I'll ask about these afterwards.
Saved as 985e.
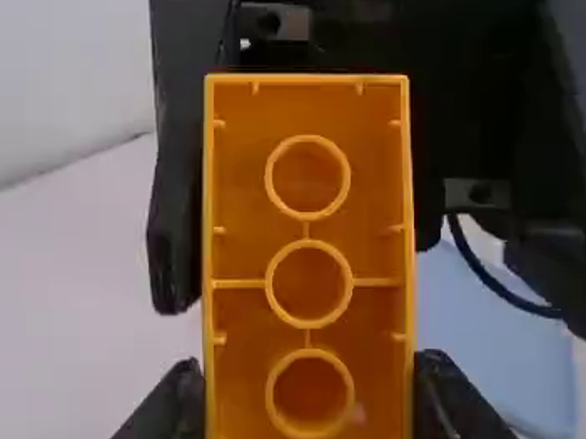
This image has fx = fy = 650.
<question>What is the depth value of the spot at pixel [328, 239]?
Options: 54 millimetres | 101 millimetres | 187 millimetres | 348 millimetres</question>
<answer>101 millimetres</answer>
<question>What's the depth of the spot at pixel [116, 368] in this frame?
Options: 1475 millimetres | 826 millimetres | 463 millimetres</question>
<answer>463 millimetres</answer>
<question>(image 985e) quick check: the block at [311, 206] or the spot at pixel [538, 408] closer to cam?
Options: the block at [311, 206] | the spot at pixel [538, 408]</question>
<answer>the block at [311, 206]</answer>
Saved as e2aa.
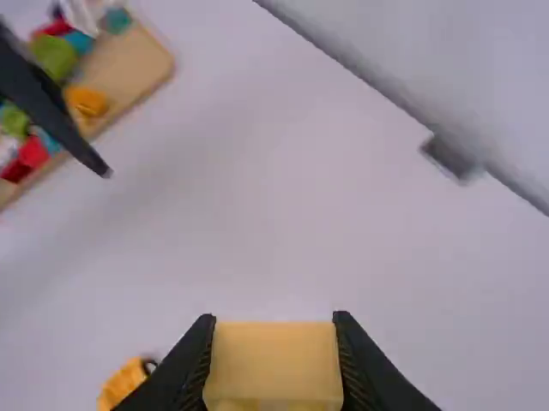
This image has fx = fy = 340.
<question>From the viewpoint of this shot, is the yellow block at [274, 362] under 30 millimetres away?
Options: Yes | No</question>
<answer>No</answer>
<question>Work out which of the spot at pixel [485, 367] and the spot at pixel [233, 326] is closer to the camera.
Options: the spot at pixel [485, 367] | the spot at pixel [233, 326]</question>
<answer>the spot at pixel [233, 326]</answer>
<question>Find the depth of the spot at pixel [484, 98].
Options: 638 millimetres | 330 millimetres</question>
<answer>330 millimetres</answer>
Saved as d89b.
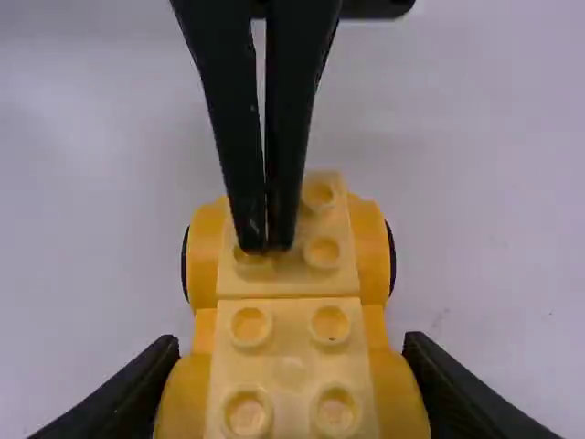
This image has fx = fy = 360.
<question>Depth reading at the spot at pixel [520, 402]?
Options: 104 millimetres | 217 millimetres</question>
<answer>104 millimetres</answer>
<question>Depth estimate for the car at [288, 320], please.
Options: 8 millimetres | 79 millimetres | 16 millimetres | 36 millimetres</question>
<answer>79 millimetres</answer>
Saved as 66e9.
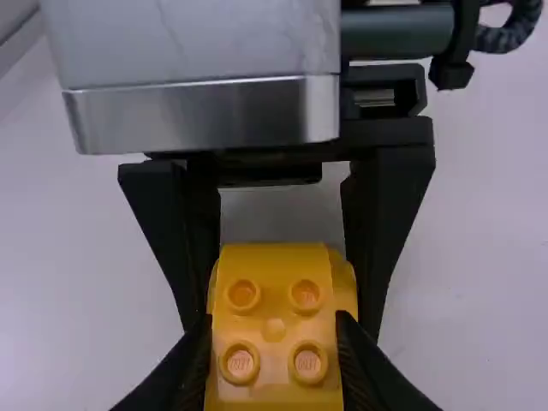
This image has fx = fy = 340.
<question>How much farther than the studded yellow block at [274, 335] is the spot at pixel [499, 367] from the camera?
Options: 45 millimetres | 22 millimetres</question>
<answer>45 millimetres</answer>
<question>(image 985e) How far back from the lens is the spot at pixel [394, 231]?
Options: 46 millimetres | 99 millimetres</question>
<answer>99 millimetres</answer>
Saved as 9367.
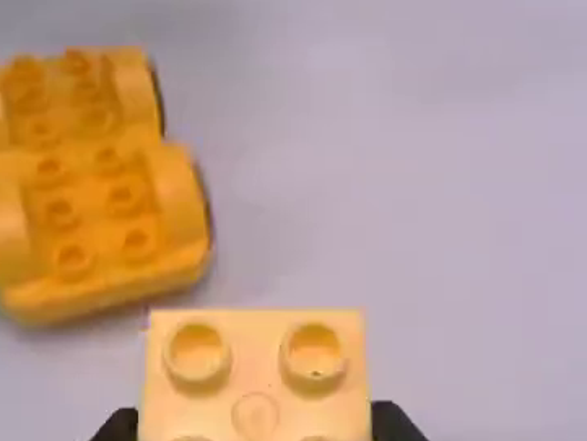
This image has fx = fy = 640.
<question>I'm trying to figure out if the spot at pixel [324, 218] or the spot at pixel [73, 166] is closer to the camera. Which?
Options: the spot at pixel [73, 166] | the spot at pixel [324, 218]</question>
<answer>the spot at pixel [73, 166]</answer>
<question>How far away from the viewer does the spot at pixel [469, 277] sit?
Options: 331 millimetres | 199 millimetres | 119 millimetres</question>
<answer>199 millimetres</answer>
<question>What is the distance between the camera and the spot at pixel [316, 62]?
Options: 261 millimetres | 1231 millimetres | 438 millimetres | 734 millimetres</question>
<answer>261 millimetres</answer>
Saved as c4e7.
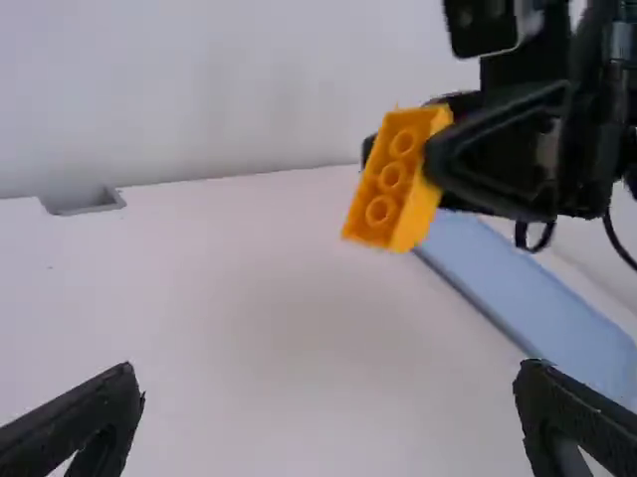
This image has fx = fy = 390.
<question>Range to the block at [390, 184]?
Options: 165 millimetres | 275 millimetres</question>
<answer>165 millimetres</answer>
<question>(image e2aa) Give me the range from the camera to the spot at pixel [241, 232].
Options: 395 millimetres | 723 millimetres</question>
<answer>395 millimetres</answer>
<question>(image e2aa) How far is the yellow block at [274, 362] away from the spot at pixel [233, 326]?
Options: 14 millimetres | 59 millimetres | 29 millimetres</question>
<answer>14 millimetres</answer>
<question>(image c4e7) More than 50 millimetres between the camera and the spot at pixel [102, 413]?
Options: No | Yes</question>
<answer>Yes</answer>
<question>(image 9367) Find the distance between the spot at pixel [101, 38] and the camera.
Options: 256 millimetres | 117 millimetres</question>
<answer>256 millimetres</answer>
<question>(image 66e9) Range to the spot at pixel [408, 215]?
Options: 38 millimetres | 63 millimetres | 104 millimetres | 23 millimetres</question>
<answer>104 millimetres</answer>
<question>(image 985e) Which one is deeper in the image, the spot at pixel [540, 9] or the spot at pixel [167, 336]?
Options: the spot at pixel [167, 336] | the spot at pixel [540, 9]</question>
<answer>the spot at pixel [167, 336]</answer>
